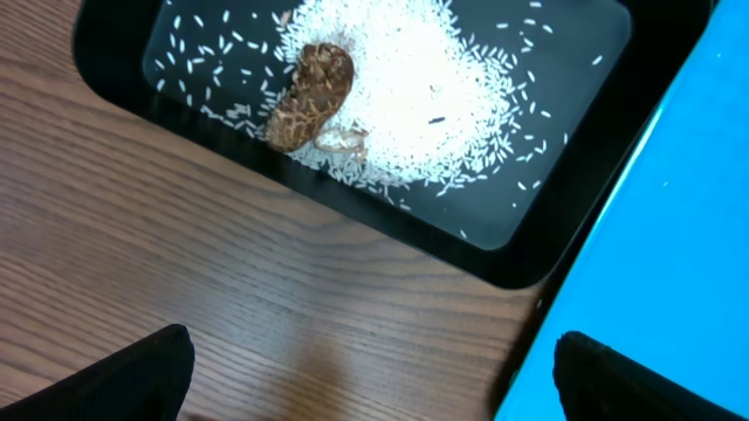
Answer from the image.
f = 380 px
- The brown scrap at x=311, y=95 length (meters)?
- 0.062 m
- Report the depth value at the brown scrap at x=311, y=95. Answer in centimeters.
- 19.8 cm
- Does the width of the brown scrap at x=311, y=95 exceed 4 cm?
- no
